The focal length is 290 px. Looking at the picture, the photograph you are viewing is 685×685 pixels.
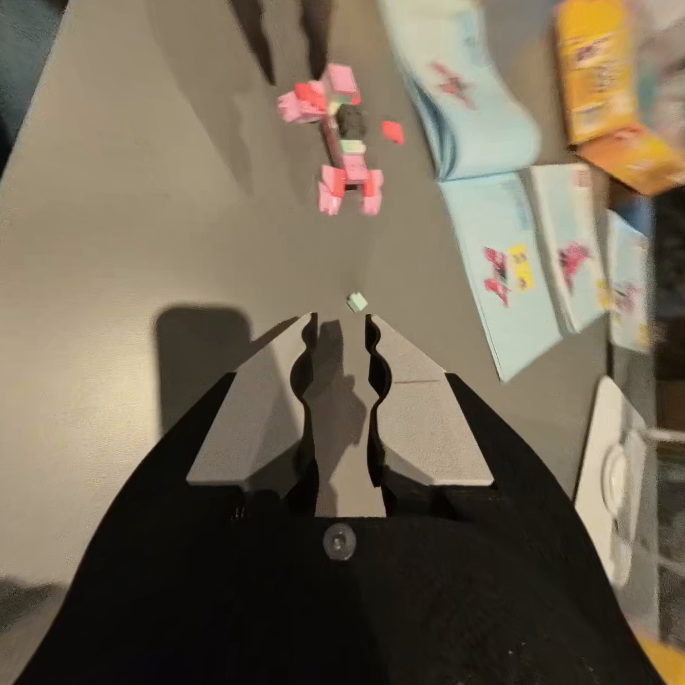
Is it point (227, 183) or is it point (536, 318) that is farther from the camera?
point (536, 318)

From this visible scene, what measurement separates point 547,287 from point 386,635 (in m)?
0.388

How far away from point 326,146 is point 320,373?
0.161 m

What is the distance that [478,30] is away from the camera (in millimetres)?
302

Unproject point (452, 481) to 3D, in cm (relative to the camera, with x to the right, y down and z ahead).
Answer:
(2.4, 3.1, 6.4)

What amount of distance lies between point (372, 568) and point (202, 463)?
1.73 inches

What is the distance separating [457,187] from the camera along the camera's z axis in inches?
10.50

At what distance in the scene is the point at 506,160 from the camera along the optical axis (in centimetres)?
27.6

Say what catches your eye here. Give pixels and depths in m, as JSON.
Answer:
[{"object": "loose red brick", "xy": [392, 131], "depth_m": 0.232}, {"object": "pink model", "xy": [341, 141], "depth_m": 0.189}, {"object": "grey table", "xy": [130, 222], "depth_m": 0.146}, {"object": "small mint brick", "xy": [356, 302], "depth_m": 0.196}]

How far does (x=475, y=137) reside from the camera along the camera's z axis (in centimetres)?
24.3

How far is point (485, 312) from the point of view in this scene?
27.5cm

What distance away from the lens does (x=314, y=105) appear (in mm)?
189

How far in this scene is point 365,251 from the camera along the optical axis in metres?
0.214

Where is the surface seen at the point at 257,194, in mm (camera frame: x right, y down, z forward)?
(-53, -92, 178)

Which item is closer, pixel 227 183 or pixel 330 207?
pixel 227 183

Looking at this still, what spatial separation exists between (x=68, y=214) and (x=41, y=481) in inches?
4.72

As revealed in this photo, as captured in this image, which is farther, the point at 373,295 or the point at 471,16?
the point at 471,16

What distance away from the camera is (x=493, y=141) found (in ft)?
0.841
